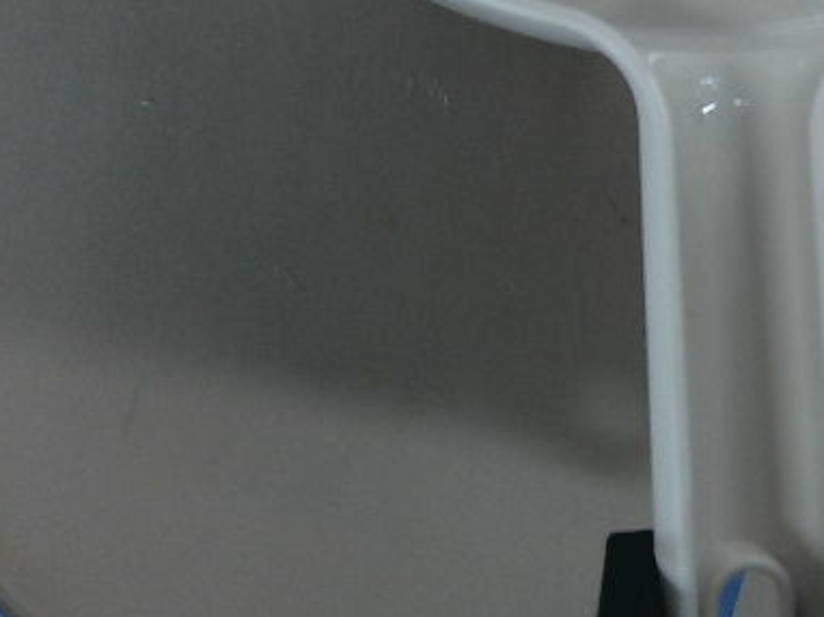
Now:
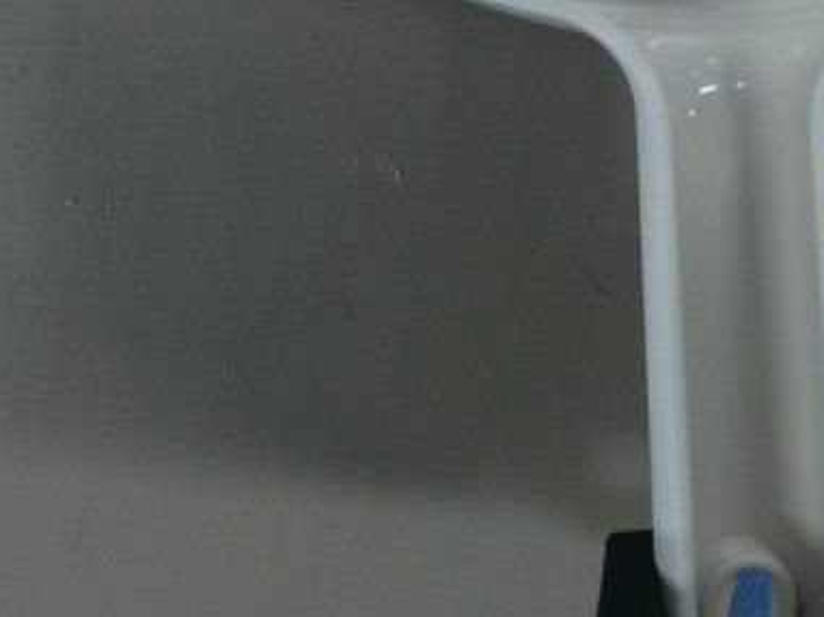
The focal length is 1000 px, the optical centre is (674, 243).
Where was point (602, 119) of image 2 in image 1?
hidden
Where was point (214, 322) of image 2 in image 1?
[269, 223]
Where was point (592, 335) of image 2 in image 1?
[613, 261]
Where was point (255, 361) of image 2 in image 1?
[304, 262]
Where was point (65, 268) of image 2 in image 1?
[137, 163]
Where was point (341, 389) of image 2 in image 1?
[381, 293]
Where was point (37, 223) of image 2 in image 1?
[114, 120]
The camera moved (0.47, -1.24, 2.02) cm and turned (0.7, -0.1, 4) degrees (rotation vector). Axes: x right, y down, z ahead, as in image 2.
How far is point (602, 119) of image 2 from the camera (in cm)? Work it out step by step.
Same point in image 1: hidden, so can't triangulate
Depth: about 22.4 cm
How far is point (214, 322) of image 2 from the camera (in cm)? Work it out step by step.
Same point in image 1: (269, 223)
Lens distortion: small
Corrected for the turn = (269, 223) rotated by (-0.7, 0.1, -4) degrees = (271, 263)
Parallax in y = 263 - 322 = -59 px
Pixels from centre = 263 - 243 = 20 px
Depth = (focal length * move down - pixels from centre * move ahead) / parallax = (1000 * (-1.24) - 20 * 2.02) / (-59) = (-1240 - 40.4) / (-59) = -1280.4 / (-59) = 21.7 cm
